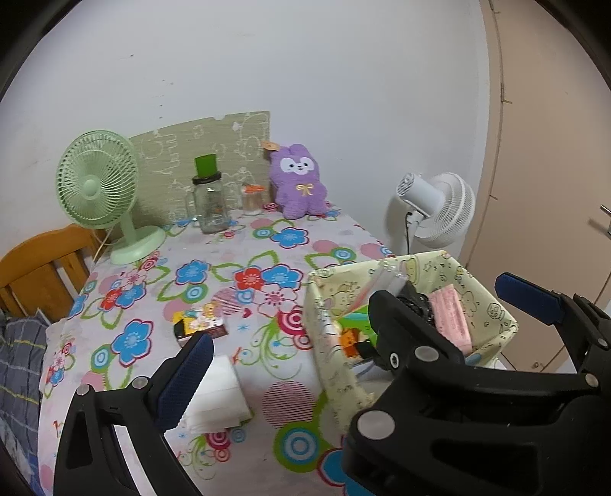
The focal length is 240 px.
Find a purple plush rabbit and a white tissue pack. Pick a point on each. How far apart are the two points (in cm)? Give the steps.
Purple plush rabbit: at (298, 181), depth: about 55.7 cm
White tissue pack: at (219, 393), depth: about 20.4 cm
Offset across the image: about 34.8 cm
Depth offset = 55.7 - 20.4 = 35.3 cm
Straight-line distance = sqrt(offset across the image^2 + depth offset^2) = sqrt(34.8^2 + 35.3^2) = 49.6 cm
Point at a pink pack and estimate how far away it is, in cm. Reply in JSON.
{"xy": [451, 314], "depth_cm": 24.5}
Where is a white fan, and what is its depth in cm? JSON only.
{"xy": [438, 208], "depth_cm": 67.6}
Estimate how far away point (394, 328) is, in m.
0.080
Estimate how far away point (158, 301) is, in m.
0.340
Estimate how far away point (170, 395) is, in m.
0.066
